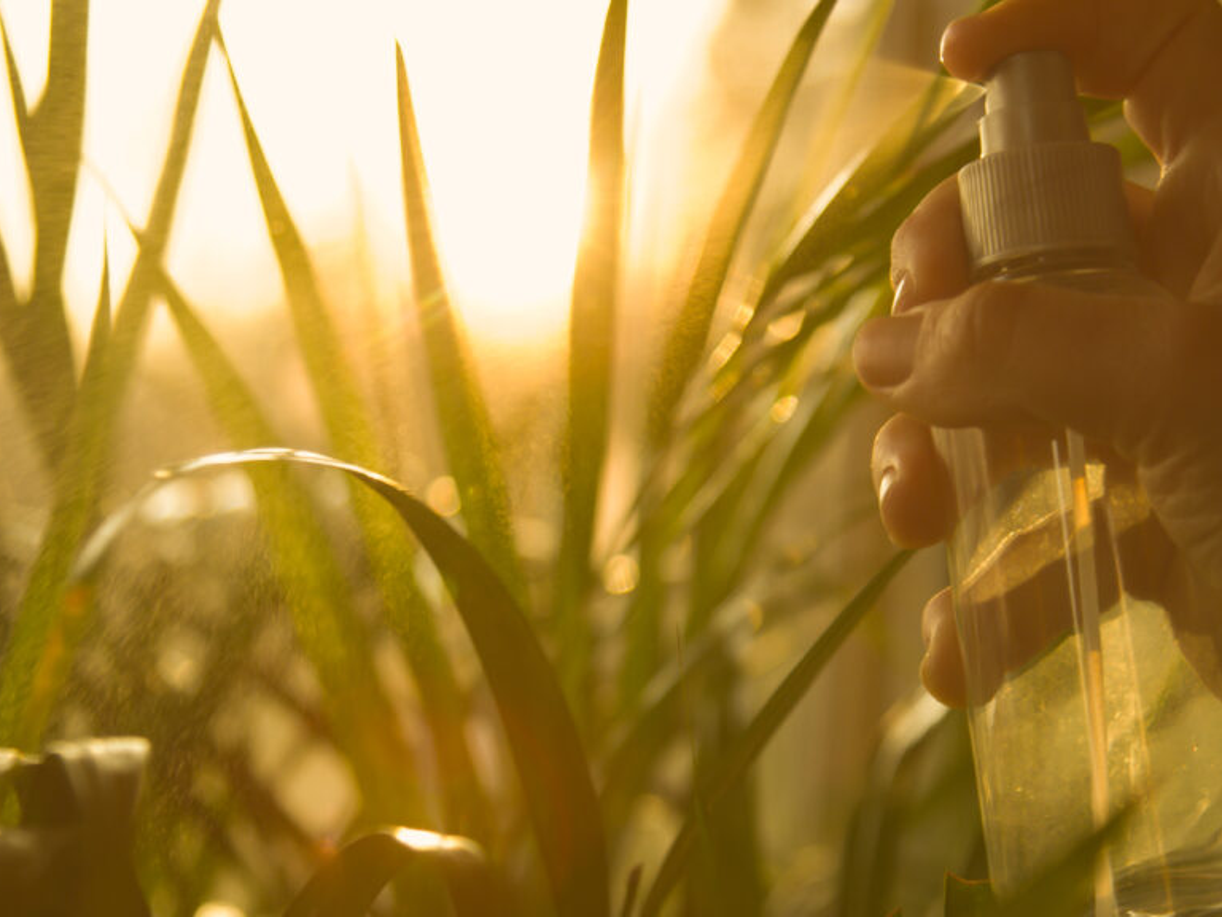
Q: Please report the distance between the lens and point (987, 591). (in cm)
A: 23.9
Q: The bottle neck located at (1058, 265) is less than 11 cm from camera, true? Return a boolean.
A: False
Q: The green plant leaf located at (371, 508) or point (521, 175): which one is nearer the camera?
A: green plant leaf located at (371, 508)
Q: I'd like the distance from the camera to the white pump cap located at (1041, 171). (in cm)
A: 21.2
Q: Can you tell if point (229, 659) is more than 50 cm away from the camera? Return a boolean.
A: False
